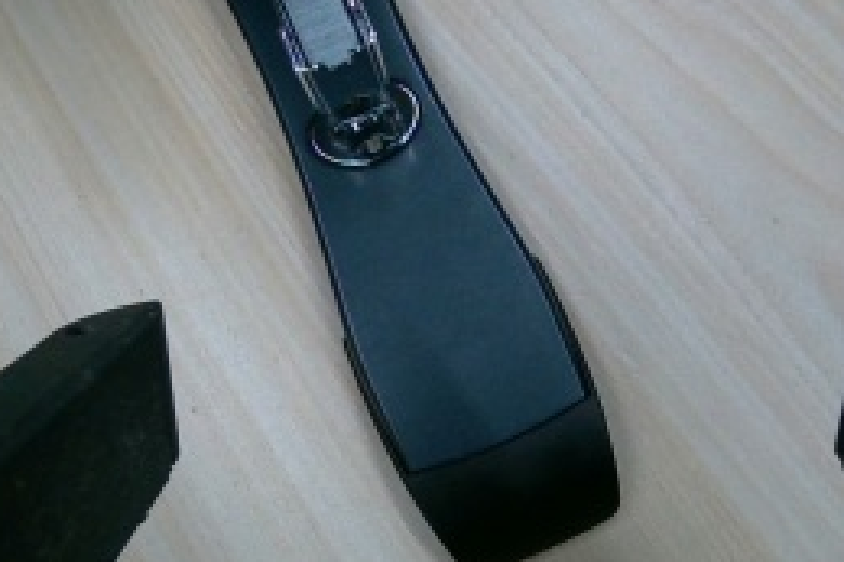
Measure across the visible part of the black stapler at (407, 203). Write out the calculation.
True size ≈ 4.1 cm
Edges: (318, 239), (478, 175)
Size in pixels = √((478 - 318)² + (239 - 175)²) = 172 px
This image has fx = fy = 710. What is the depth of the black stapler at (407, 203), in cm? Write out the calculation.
Depth = focal length × true size / size in pixels = 710 × 4.1 / 172 = 16.9 cm
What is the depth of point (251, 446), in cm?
17.1
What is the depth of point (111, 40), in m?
0.20
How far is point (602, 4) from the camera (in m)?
0.19
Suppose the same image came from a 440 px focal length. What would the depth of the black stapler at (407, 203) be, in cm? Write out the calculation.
Depth = focal length × true size / size in pixels = 440 × 4.1 / 172 = 10.5 cm
